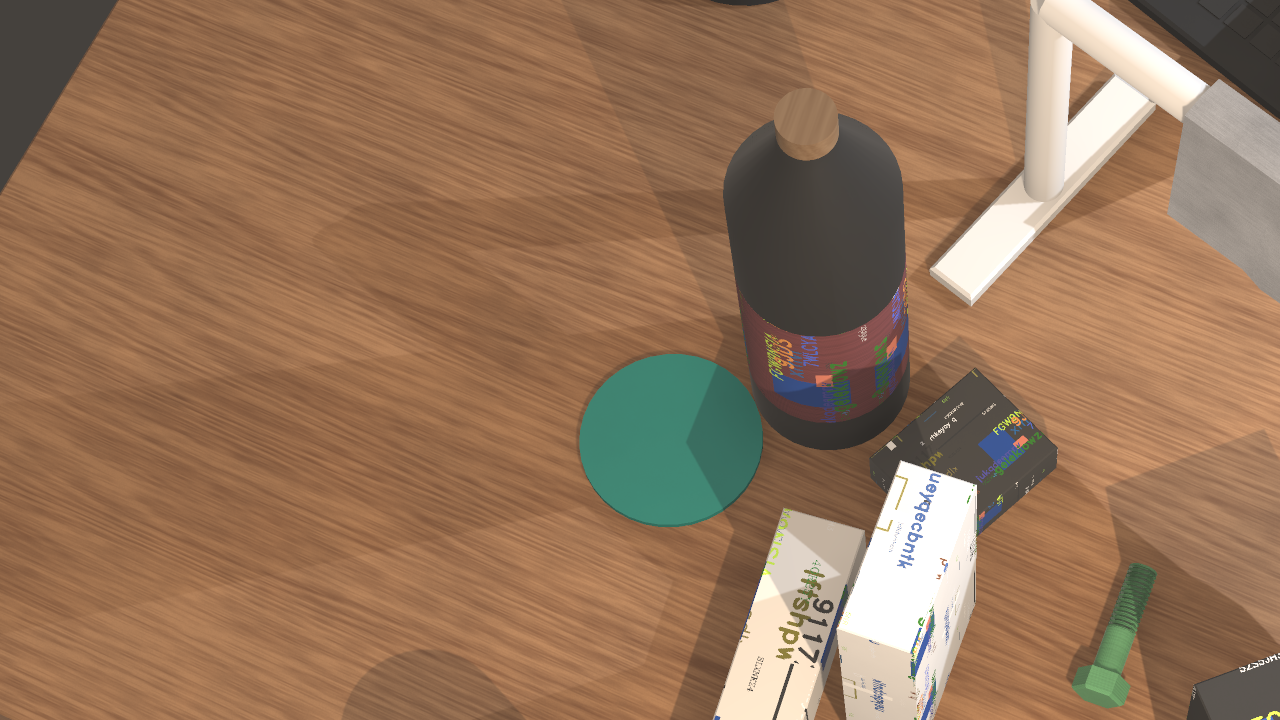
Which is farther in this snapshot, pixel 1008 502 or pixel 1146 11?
pixel 1146 11

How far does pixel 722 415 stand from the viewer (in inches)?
71.69

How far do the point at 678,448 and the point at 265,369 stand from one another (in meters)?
0.240

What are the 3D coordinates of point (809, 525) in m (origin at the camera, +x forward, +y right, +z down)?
(1.752, 0.090, 0.088)

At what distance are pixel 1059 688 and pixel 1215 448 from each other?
16.1 cm

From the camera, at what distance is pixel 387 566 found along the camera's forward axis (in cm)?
180.8

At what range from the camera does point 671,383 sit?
6.008 ft

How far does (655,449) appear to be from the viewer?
1816 mm

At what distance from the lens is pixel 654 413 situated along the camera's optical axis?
1825 millimetres

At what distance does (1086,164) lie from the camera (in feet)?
6.078

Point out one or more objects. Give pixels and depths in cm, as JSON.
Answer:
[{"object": "bolt", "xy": [1116, 642], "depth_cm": 173.3}, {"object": "bottle", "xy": [820, 273], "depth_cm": 160.0}]

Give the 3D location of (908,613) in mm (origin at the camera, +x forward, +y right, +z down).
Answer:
(1585, 129, 121)

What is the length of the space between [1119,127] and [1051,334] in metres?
0.128

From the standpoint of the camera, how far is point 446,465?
182.8 cm

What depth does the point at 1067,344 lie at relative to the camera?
1.824 metres

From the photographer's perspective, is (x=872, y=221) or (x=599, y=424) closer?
(x=872, y=221)

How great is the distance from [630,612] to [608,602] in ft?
0.044

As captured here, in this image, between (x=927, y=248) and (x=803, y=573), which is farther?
(x=927, y=248)
